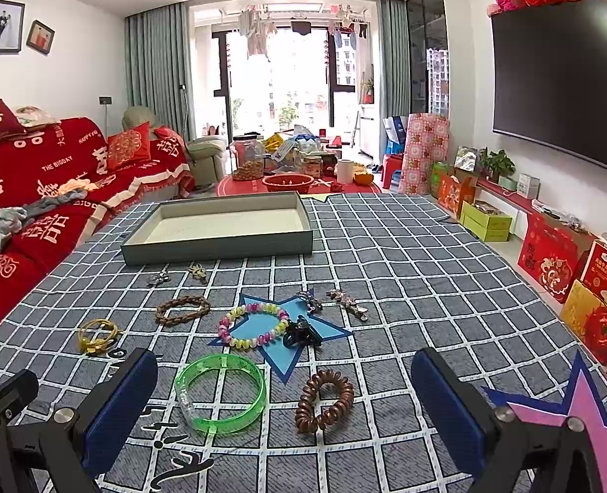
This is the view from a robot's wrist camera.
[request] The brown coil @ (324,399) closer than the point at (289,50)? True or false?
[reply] true
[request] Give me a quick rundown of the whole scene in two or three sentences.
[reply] A living room seen from behind two dark gripper jaws, with a table covered in a grey checked cloth holding a shallow tray, several bracelets or hair ties and small clips. A sofa with red covers is on the left, and a large dark TV screen hangs on the right wall above red gift boxes. At the back there's a cluttered red table in front of a bright window with laundry hanging.
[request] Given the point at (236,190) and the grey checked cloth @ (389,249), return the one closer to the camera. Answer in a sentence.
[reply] From the camera's viewpoint, the closer of the point at (236,190) and the grey checked cloth @ (389,249) is the grey checked cloth @ (389,249).
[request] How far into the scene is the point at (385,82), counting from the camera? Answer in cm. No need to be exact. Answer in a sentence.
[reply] The point at (385,82) appears at a camera distance of 317 cm.
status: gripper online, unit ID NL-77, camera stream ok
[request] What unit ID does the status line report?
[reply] Unit ID NL-77
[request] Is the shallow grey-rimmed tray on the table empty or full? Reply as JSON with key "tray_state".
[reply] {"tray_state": "empty"}
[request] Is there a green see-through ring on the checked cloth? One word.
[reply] Yes
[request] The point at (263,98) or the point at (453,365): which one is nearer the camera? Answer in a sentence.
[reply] In the depth comparison of the point at (263,98) and the point at (453,365), the closer one is the point at (453,365).
